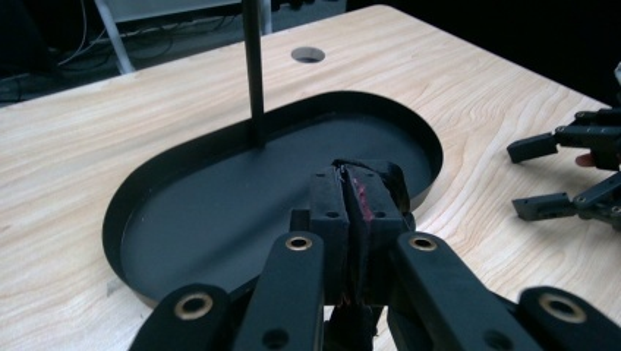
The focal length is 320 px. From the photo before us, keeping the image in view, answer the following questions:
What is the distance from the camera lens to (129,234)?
0.249m

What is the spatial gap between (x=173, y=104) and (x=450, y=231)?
1.056 feet

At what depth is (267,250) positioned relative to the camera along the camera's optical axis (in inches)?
9.70

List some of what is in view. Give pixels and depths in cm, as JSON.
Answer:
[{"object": "thin black post", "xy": [254, 72], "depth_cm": 25.6}]

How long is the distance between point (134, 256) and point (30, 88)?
1.722m

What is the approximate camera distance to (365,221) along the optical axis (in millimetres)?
79

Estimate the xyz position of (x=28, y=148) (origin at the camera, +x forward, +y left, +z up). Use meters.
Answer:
(0.307, 0.275, 0.027)

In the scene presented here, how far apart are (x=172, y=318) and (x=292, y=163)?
260mm

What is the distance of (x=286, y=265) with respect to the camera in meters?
0.064

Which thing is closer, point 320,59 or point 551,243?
point 551,243

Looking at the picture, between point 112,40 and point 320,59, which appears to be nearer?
point 320,59

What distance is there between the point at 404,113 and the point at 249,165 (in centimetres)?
17.1

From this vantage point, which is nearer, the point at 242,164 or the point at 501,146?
the point at 242,164

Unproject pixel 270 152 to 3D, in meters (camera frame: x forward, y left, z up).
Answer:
(0.318, 0.040, 0.023)

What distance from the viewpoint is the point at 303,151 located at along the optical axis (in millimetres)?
321

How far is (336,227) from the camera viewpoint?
0.080 meters

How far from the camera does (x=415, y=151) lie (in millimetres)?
333

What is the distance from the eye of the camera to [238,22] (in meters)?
2.005
